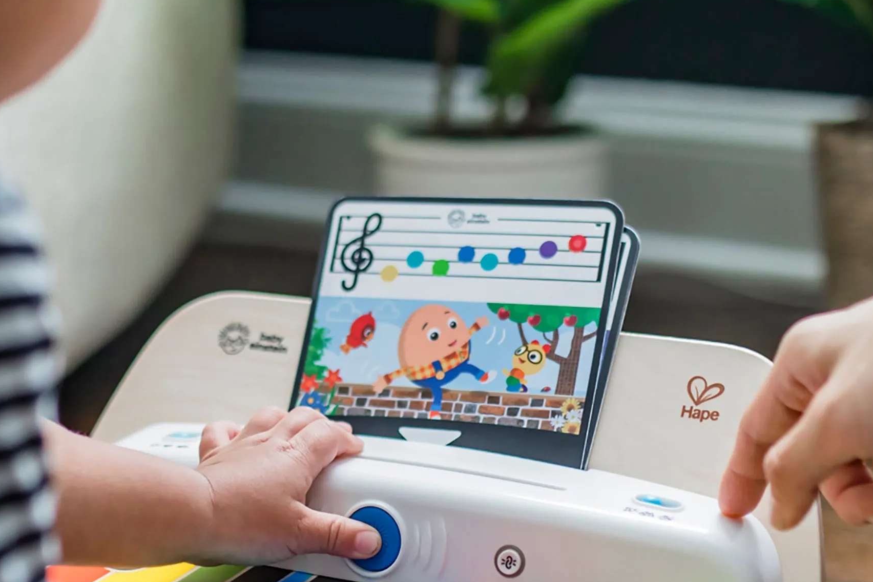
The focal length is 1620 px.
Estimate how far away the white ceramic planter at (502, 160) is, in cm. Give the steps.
Edge pixels: (373, 160), (606, 162)
Real size ~ 22.0 cm
Apparent size = sqrt((606 - 373)**2 + (162 - 160)**2) = 233 px
Depth = focal length * real size / apparent size = 1620 * 22.0 / 233 = 153.0 cm
